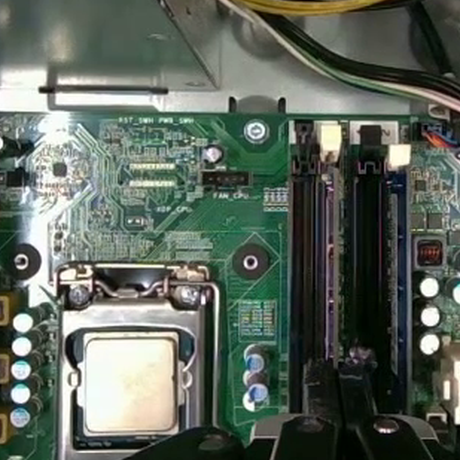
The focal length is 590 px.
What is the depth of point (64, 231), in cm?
19.5
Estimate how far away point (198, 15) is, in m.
0.155
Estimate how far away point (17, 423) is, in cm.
18.3
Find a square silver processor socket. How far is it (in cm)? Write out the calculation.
Position in the image: (128, 396)
Endpoints: (128, 332), (128, 435)
Span in the image = 435 − 332 = 103 px
Physical span ≈ 3.3 cm
Distance = focal length × physical span / span in the image = 590 × 3.3 / 103 = 18.9 cm
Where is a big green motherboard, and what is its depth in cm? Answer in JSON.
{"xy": [61, 289], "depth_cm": 19.1}
